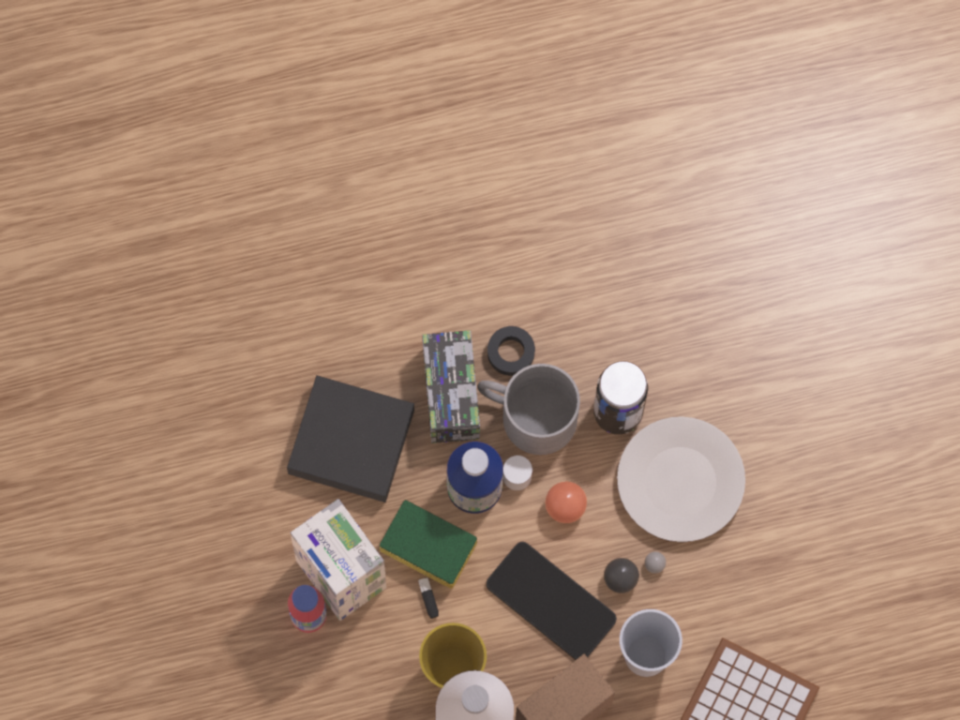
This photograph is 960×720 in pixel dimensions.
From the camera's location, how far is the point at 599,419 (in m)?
4.372

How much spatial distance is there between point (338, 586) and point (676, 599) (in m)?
0.433

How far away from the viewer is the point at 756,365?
4.426 metres

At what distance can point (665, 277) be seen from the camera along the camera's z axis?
4.453 meters

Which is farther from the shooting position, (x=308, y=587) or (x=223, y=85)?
(x=223, y=85)

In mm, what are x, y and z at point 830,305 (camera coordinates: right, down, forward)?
(429, -67, 4446)

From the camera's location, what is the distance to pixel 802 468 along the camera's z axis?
439.4 centimetres

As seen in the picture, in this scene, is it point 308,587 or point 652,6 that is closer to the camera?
point 308,587

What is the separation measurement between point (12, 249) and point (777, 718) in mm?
1094

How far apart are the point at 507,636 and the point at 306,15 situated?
82.4 cm

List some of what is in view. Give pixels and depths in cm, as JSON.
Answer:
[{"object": "box", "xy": [351, 439], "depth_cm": 436.1}, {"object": "cup", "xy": [650, 641], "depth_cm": 433.5}]

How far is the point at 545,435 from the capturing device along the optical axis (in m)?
4.307

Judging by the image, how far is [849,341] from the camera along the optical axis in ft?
14.548

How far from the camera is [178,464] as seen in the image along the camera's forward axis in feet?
14.402

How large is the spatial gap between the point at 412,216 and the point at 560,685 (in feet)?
2.075

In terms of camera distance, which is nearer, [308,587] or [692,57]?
[308,587]

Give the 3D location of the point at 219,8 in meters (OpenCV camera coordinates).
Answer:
(-0.325, -0.439, 4.537)

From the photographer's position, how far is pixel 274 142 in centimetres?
449.3
